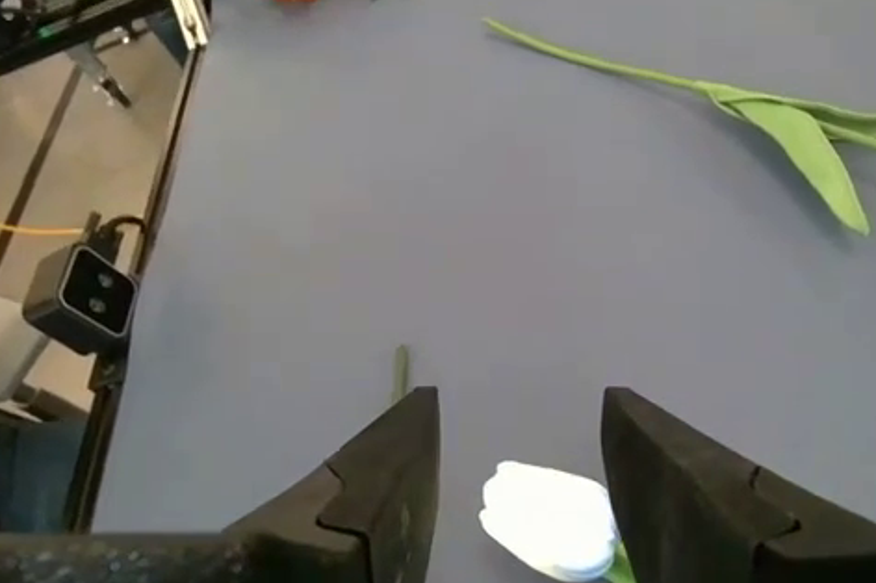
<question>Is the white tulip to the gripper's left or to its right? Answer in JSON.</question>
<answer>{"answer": "right"}</answer>
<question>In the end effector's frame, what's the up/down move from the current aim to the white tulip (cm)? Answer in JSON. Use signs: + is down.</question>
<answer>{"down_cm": 7.8}</answer>
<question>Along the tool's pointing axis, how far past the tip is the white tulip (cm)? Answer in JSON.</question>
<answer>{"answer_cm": 6.5}</answer>
